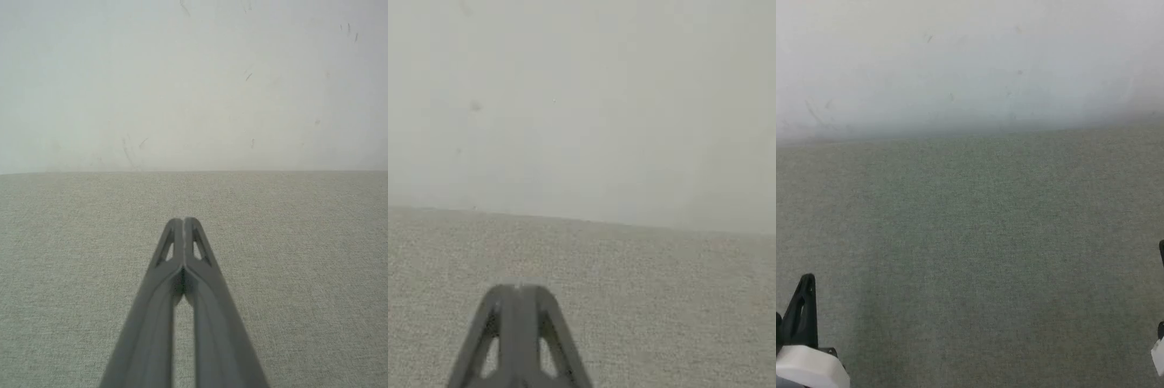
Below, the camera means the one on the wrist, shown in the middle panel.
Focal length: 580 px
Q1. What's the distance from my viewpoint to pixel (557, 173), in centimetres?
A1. 59.4 centimetres from the camera.

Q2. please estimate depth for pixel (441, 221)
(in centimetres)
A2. Depth: 42.6 centimetres.

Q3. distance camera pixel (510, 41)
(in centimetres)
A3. About 52.7 centimetres.

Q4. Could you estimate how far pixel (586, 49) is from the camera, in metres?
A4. The camera is 0.529 metres from pixel (586, 49).

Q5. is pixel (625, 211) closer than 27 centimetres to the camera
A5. no

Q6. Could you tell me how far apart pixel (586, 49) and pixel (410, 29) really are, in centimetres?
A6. Close to 16.1 centimetres.

